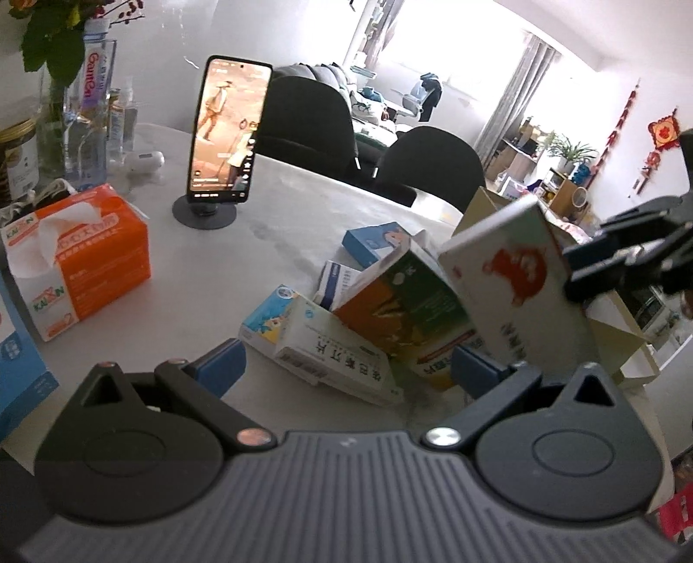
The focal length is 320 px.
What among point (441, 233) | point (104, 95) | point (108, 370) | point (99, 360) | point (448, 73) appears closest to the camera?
point (108, 370)

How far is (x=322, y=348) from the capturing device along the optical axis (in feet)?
0.747

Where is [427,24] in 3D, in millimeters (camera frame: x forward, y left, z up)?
(3485, -1104, 3463)

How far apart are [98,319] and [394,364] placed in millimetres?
264

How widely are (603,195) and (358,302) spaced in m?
3.419

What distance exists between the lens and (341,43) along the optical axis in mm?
2640

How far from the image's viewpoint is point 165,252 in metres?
0.303

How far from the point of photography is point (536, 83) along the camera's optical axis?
143.18 inches

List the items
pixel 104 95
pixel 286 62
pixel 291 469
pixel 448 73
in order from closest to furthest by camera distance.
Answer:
pixel 291 469 → pixel 104 95 → pixel 286 62 → pixel 448 73

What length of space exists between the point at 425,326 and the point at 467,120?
489.5 cm

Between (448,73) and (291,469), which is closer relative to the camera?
(291,469)

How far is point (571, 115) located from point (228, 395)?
180.06 inches

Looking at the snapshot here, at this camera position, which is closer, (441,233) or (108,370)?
(108,370)

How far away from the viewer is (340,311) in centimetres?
25.3

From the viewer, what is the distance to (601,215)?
2395 millimetres

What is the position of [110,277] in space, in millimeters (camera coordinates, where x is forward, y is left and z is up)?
(215, 199, -7)

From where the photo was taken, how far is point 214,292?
29.1cm

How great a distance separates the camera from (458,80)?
12.863 feet

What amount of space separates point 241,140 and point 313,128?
2.789 feet

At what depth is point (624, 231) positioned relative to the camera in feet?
0.567

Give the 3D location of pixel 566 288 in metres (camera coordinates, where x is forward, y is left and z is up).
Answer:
(0.163, -0.131, -0.012)

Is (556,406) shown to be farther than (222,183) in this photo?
No

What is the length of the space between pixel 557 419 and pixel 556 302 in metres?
0.138
